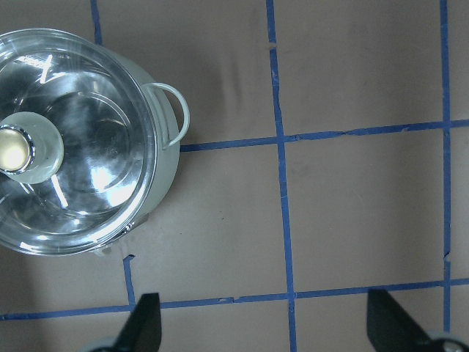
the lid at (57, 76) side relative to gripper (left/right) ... left
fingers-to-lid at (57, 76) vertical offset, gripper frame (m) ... up by 0.152
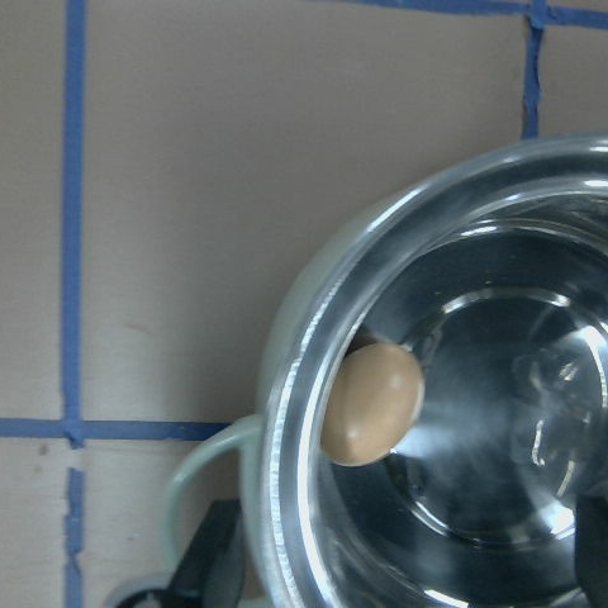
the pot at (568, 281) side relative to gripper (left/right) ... right
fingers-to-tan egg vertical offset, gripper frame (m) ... up by 0.010
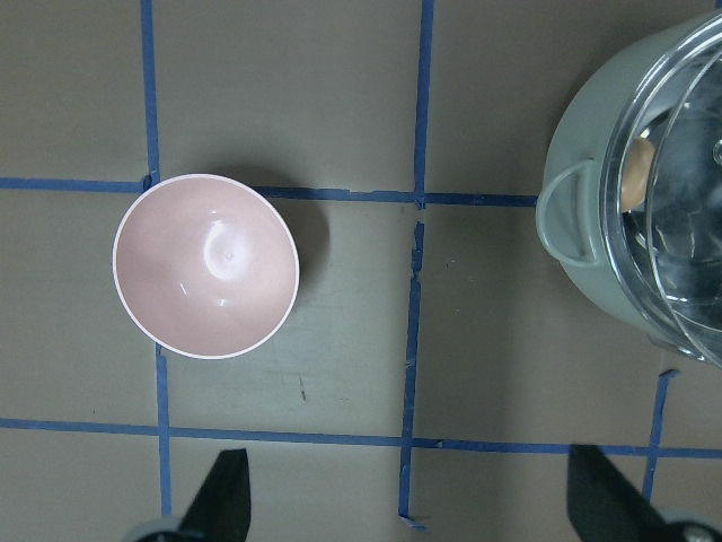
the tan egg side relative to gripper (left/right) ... right
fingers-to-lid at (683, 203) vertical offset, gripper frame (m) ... up by 0.083
